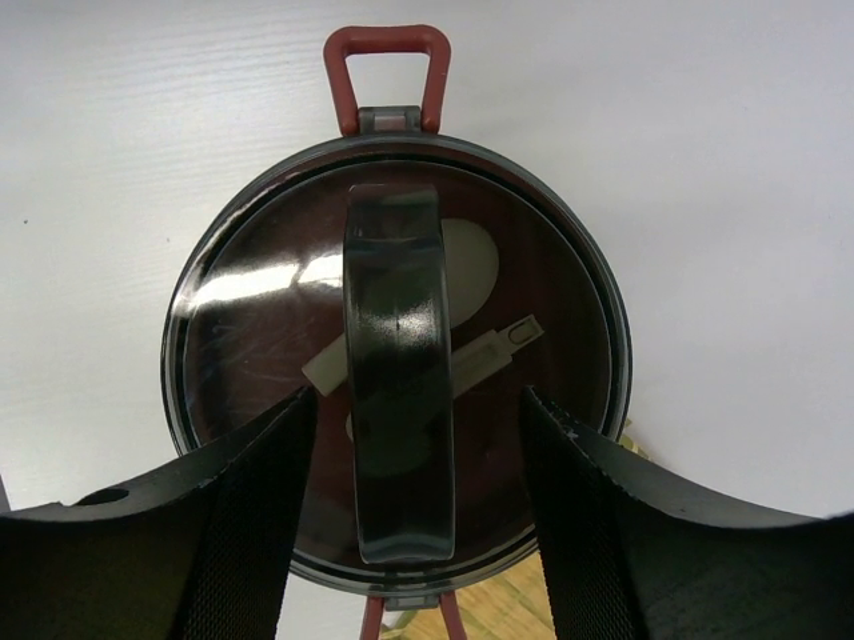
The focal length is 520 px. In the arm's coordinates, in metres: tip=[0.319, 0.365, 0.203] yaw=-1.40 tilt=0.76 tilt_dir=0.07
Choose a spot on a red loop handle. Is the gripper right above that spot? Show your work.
Red loop handle: at (419, 39)
Spot straight below the gripper: (413, 395)
Offset right in the image ~ 0.002 m
Offset up in the image ~ 0.105 m
Image right, in the arm's axes = (cos(yaw), sin(yaw)) = (cos(-1.40), sin(-1.40)) = (0.170, -0.985)
Image up, in the arm's axes = (-sin(yaw), cos(yaw)) = (0.985, 0.170)
Move = offset right * image right + offset up * image up = 0.002 * (0.170, -0.985) + 0.105 * (0.985, 0.170) = (0.104, 0.016) m
Goal = tip + move = (0.319, 0.365) + (0.104, 0.016) = (0.423, 0.381) m
Distance to move = sqrt(0.104**2 + 0.016**2) = 0.105 m
Lined up (within 0.02 m)? 0.105 >= 0.02, so no
